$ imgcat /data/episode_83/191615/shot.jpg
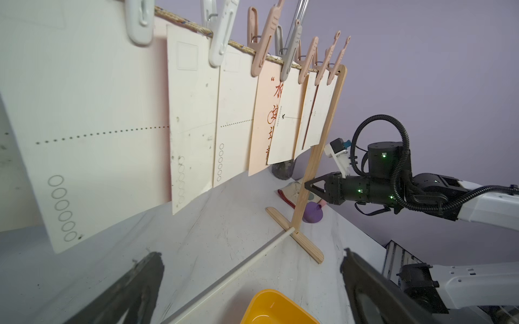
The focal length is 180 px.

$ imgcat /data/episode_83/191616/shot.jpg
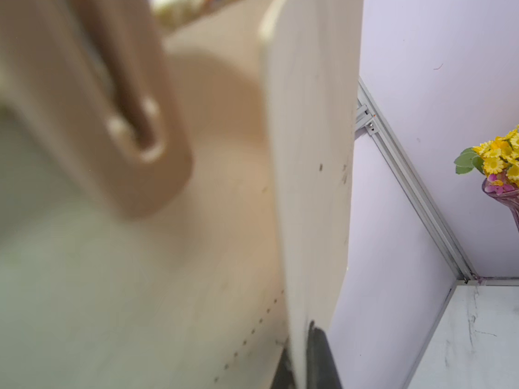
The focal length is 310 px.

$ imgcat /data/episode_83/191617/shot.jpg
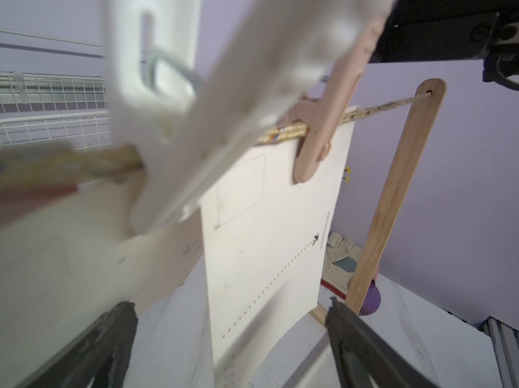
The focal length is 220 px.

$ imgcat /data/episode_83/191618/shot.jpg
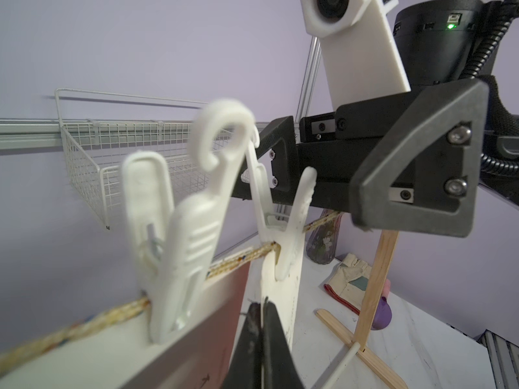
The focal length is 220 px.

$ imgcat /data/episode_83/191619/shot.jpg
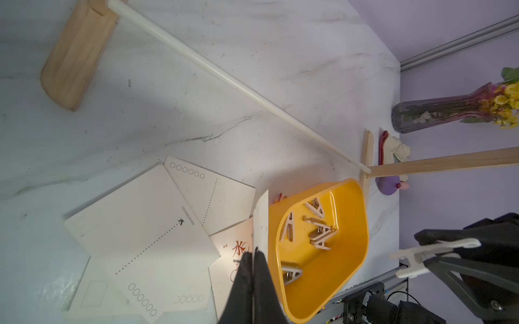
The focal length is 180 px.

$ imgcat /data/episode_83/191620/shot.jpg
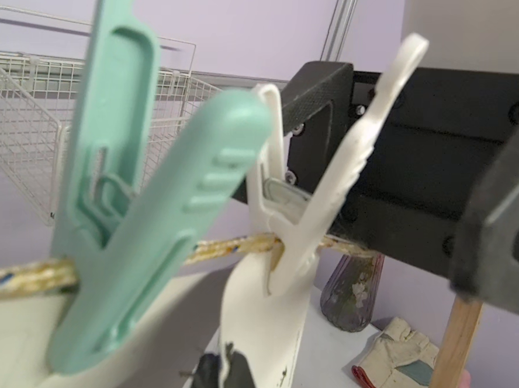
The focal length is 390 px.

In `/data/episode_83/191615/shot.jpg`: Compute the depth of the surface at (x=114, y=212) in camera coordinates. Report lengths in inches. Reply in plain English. Close to 5.7 in.
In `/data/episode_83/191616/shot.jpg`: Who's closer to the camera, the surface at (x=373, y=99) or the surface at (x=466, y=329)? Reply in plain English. The surface at (x=466, y=329) sits closer.
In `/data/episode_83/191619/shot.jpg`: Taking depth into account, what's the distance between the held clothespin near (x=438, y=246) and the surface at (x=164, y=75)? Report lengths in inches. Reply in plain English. Approximately 13.7 in.
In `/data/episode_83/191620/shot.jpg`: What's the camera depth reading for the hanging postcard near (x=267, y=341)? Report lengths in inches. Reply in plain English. It's roughly 5.0 in from the lens.
